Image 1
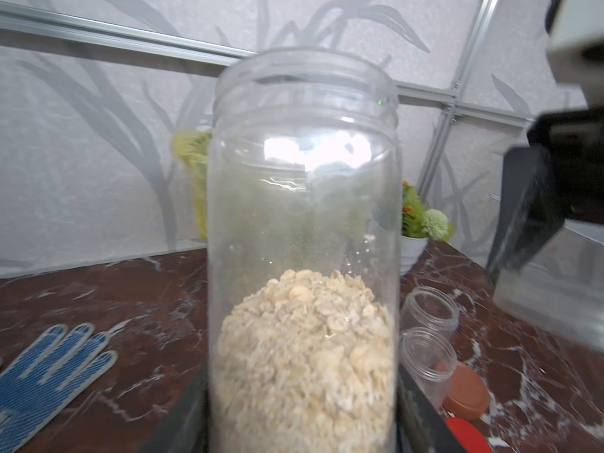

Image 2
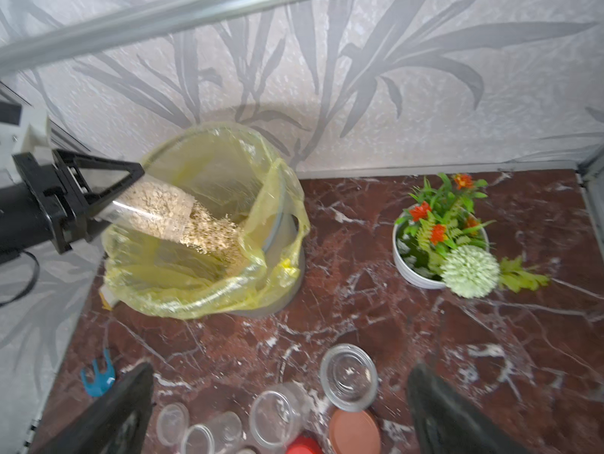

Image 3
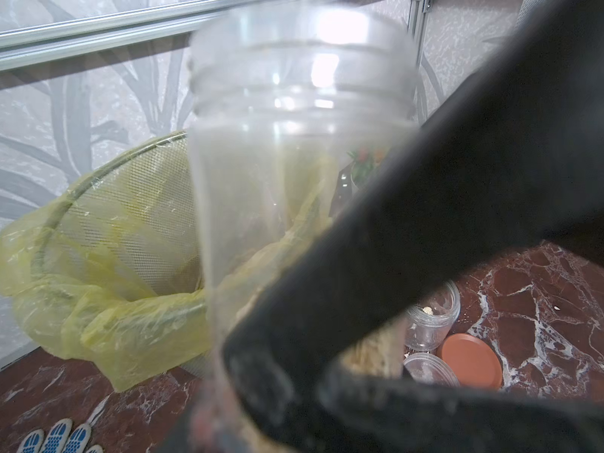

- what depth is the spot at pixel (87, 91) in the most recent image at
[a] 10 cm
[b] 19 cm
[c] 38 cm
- c
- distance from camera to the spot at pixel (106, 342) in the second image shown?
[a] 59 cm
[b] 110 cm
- a
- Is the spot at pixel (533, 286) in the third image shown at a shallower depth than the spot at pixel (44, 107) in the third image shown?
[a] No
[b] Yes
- a
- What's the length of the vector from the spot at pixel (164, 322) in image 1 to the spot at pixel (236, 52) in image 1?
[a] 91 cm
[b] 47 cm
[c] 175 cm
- b
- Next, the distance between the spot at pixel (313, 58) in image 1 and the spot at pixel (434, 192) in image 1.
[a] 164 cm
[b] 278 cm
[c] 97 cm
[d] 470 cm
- c
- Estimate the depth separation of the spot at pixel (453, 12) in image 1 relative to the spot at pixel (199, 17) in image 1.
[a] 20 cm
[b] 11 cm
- a
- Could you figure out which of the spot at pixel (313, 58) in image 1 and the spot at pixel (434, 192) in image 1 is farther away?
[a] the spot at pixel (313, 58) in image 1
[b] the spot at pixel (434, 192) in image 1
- b
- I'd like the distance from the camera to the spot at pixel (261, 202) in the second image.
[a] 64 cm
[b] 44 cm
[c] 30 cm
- c
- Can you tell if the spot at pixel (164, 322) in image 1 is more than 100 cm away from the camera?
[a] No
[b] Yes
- a
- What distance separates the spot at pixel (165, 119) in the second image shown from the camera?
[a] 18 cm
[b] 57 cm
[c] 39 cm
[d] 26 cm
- b
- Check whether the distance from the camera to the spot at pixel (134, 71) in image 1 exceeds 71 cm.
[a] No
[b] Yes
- a
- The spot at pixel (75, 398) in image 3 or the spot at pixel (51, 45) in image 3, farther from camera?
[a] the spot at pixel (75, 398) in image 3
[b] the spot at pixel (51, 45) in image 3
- a
